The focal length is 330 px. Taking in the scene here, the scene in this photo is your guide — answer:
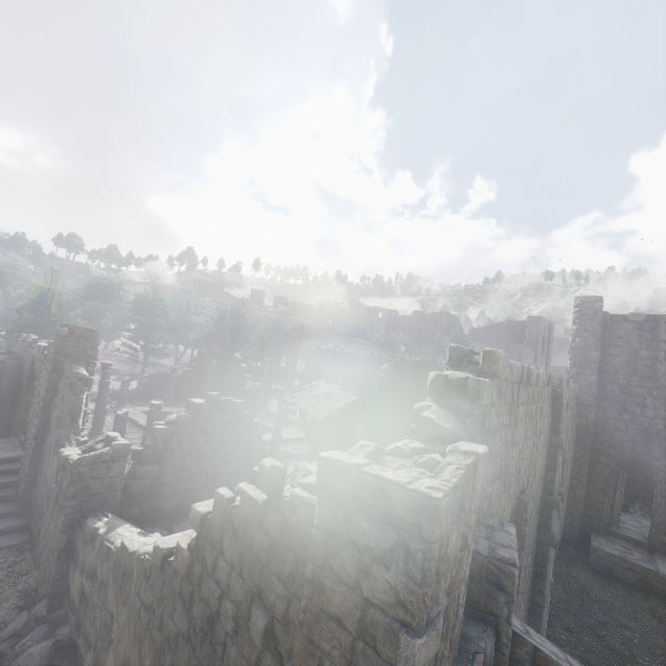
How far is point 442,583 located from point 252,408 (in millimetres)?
30721

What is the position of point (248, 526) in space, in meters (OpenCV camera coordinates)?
(-1.20, 2.73, 4.70)

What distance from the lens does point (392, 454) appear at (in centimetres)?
397

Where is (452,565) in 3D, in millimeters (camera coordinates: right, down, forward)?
(1118, 2183, 3125)

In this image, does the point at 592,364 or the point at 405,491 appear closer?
the point at 405,491

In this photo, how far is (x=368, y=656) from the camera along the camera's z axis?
293 centimetres

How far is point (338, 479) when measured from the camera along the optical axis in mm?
3355

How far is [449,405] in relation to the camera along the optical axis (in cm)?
460

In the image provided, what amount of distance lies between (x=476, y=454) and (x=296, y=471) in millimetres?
13981

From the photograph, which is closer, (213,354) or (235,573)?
(235,573)

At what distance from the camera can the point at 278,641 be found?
4031mm

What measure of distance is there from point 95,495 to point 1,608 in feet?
12.8

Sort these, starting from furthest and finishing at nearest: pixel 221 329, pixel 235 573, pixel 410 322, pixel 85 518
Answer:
pixel 221 329, pixel 410 322, pixel 85 518, pixel 235 573

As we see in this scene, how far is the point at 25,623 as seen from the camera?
8242 millimetres

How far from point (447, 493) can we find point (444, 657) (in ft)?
6.06

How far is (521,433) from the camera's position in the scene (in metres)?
7.12

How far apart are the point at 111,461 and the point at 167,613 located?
206 inches

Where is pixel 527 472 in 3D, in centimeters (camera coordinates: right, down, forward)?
(458, 330, 786)

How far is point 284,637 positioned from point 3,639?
922 centimetres

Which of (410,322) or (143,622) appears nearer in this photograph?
(143,622)

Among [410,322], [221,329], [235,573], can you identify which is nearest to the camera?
[235,573]

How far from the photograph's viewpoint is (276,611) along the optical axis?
4121 mm

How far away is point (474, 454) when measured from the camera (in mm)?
3391
